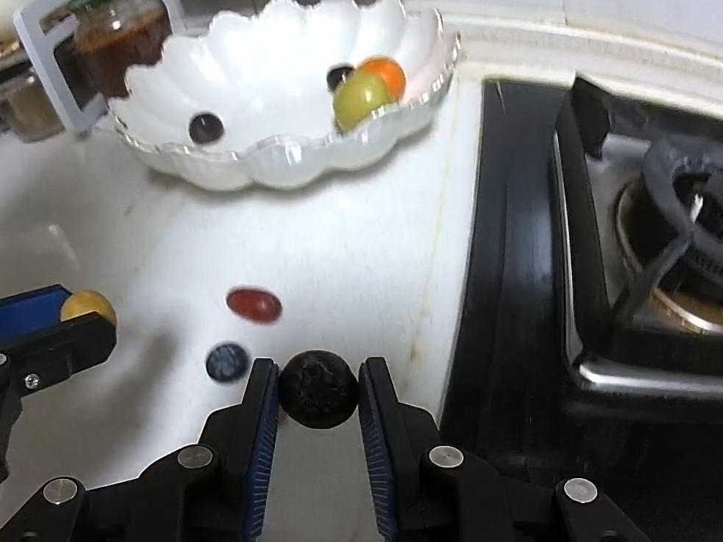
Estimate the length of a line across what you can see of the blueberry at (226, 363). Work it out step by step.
Actual size ≈ 2.3 cm
Edges: (211, 379), (243, 348)
Size in the image = √((243 - 211)² + (379 - 348)²) = 45 px
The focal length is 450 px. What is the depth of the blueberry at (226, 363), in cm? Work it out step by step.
Depth = focal length · actual size / size in the image = 450 · 2.3 / 45 = 23.0 cm
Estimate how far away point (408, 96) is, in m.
0.346
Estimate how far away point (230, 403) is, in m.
0.214
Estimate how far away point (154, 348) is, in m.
0.245
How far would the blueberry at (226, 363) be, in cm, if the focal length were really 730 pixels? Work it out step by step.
Depth = focal length · actual size / size in the image = 730 · 2.3 / 45 = 37.3 cm
